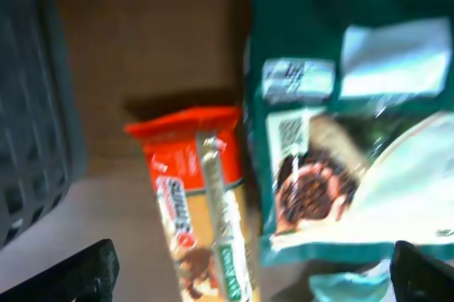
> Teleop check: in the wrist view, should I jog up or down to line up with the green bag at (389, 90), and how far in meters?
0.035 m up
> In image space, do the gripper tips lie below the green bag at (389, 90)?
Yes
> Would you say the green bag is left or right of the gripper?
Right
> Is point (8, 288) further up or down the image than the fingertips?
Down
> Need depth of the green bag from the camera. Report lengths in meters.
0.174 m
